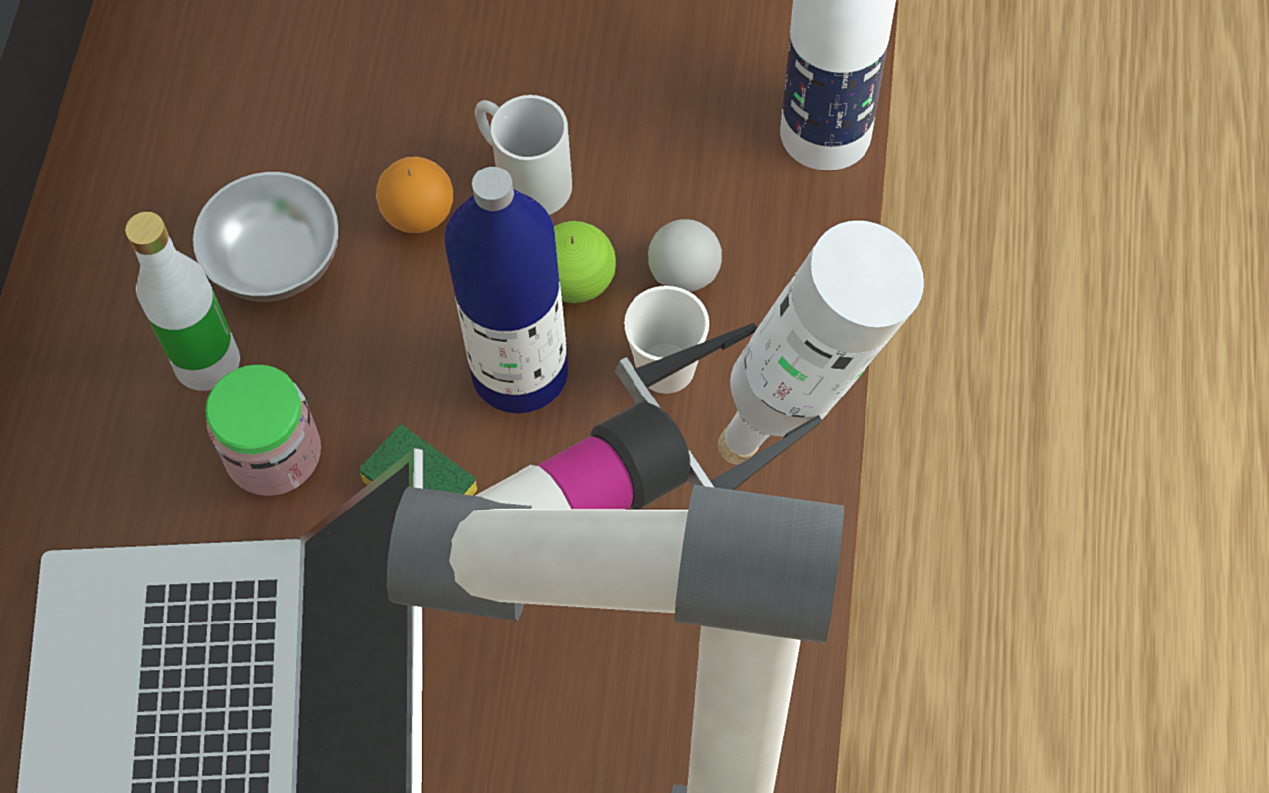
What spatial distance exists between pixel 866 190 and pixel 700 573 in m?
0.857

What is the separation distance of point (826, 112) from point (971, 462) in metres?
0.861

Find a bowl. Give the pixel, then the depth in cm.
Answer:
(267, 236), 176.8 cm

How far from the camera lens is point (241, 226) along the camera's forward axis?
1.765m

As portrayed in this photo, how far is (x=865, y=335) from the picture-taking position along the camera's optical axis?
120.3 cm

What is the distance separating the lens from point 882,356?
2.528m

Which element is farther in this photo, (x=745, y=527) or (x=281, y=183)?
(x=281, y=183)

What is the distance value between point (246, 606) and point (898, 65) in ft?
4.918

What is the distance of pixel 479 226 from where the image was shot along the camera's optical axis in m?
1.452

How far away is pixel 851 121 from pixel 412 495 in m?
0.696

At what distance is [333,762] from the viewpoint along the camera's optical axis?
1470 mm

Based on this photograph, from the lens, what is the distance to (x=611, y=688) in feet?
5.161

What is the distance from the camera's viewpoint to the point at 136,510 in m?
1.650

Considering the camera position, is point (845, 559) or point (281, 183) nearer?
point (845, 559)

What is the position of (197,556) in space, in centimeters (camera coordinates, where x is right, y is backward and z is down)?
(-37.5, -161.7, 13.7)

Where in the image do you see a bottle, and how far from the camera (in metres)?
(180,306), 1.574 metres

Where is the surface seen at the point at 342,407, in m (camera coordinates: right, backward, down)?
(-0.262, -1.692, 0.010)

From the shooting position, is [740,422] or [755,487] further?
[755,487]

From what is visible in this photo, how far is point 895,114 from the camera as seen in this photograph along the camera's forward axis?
2.701 meters
